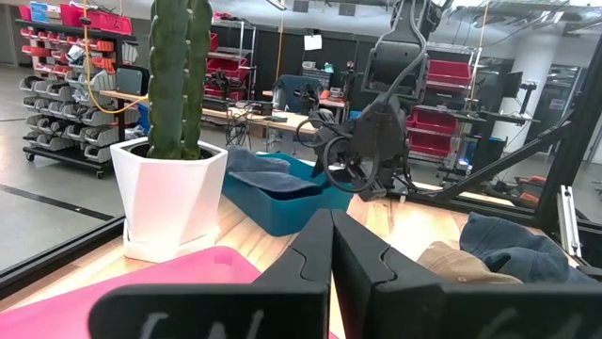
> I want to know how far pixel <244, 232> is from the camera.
0.51 metres
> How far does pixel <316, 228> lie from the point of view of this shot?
0.09 metres
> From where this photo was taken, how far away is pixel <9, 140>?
3.39 metres
